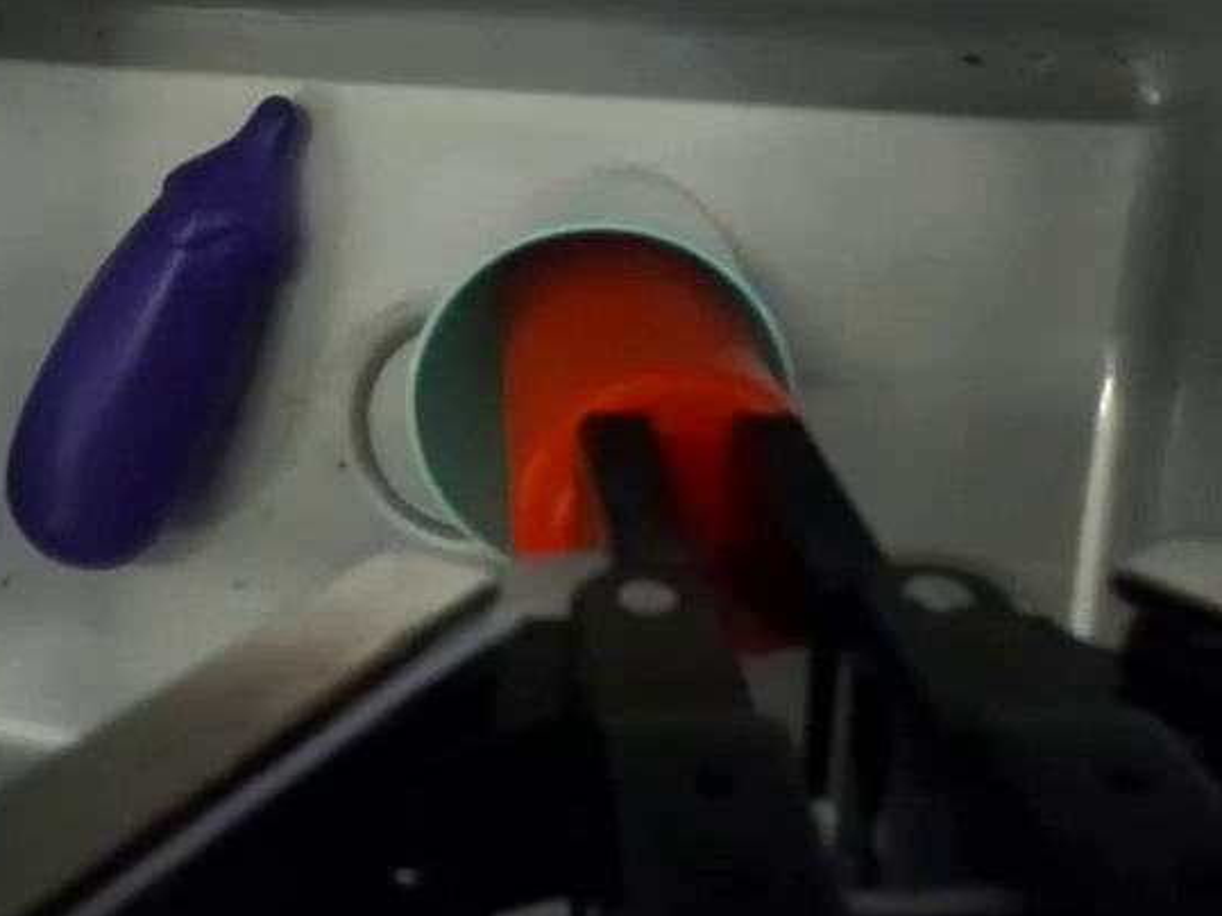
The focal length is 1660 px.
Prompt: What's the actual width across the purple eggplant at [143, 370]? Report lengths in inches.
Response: About 1.2 inches, judging by the image.

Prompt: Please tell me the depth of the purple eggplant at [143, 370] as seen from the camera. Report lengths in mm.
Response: 282 millimeters from the camera.

